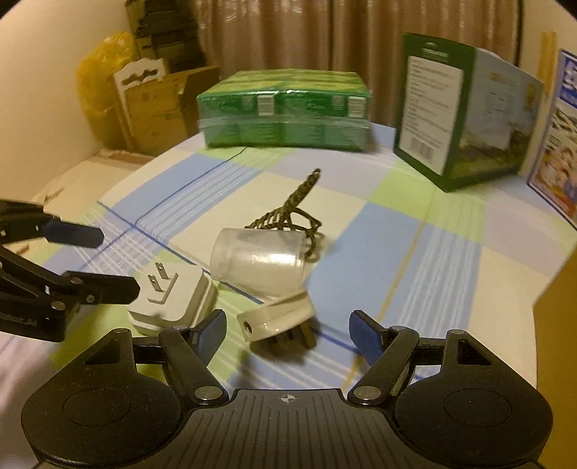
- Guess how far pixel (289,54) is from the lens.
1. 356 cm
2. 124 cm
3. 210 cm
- 2. 124 cm
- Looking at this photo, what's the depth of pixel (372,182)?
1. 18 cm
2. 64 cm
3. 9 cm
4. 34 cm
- 4. 34 cm
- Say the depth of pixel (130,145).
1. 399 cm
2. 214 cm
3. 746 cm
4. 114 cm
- 4. 114 cm
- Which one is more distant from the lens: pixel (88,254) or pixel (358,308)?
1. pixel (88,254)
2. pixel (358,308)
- 1. pixel (88,254)
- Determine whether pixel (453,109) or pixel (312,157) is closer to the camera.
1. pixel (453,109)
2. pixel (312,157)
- 1. pixel (453,109)
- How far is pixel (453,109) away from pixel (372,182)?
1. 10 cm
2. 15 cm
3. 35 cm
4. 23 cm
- 2. 15 cm
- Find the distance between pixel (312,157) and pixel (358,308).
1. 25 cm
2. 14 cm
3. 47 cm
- 1. 25 cm
